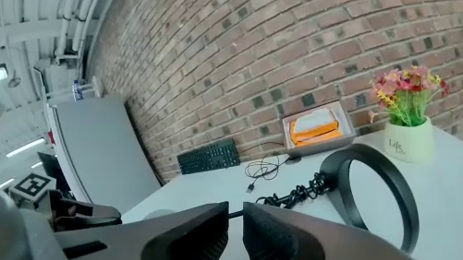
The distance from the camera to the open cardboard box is 31 cm.
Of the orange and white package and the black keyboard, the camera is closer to the orange and white package.
